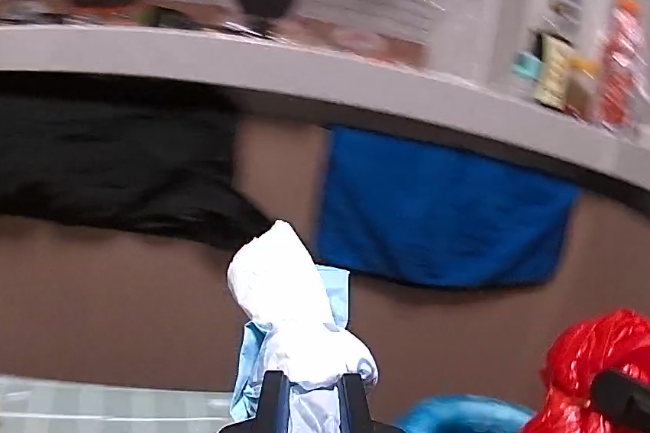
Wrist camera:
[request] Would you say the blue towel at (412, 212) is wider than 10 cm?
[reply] Yep.
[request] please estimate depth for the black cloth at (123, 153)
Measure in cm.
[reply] 50 cm.
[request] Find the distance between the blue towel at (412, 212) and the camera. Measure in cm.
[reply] 54 cm.
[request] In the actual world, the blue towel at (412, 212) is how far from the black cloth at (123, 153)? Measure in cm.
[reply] 34 cm.
